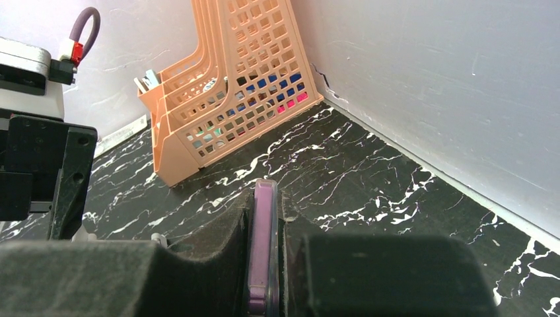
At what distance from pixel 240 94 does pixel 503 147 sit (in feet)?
1.190

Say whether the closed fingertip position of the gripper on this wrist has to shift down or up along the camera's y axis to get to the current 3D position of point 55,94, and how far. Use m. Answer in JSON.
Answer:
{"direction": "up", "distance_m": 0.077}

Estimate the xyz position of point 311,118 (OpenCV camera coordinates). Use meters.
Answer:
(0.055, -0.076, 0.512)

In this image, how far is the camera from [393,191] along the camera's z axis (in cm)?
35.1

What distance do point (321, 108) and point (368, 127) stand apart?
0.356ft

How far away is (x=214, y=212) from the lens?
17.04 inches

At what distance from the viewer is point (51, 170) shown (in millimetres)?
248

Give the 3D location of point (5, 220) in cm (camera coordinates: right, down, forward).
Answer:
(-24.4, 5.2, 25.2)

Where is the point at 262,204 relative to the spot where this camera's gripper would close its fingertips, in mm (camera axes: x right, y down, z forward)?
(1, 0, -33)

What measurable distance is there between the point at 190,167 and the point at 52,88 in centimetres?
27.2

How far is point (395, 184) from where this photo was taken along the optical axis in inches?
14.12

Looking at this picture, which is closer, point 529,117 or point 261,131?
point 529,117

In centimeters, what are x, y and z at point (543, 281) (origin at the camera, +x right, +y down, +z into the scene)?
(22.4, 10.2, 24.2)

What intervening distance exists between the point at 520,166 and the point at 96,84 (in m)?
0.825

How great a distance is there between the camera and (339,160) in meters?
0.418

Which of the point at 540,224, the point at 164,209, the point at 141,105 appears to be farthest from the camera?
the point at 141,105

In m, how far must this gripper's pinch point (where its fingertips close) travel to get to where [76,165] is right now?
0.199

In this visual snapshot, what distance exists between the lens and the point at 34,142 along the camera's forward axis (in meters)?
0.238

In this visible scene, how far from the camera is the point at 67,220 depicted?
24.0cm

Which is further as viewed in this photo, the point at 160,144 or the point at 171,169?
the point at 160,144

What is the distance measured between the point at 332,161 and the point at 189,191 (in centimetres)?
24.7

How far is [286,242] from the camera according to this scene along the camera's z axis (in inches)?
3.13

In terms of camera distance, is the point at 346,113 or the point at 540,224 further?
the point at 346,113

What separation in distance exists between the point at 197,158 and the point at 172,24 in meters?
0.407

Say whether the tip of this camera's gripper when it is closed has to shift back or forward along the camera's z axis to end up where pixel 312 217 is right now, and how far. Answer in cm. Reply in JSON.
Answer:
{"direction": "forward", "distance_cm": 21.7}

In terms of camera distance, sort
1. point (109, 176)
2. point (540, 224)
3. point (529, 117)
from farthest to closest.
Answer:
point (109, 176)
point (540, 224)
point (529, 117)

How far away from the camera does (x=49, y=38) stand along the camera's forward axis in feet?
2.022
